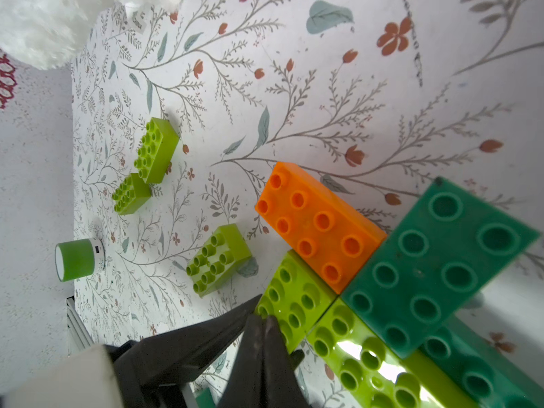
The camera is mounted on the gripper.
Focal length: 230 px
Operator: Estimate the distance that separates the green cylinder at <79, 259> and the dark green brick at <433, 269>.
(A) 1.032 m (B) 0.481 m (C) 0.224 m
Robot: (B)
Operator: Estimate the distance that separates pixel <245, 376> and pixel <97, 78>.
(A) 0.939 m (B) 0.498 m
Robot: (B)
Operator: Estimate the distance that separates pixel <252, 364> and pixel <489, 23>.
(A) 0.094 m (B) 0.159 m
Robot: (B)
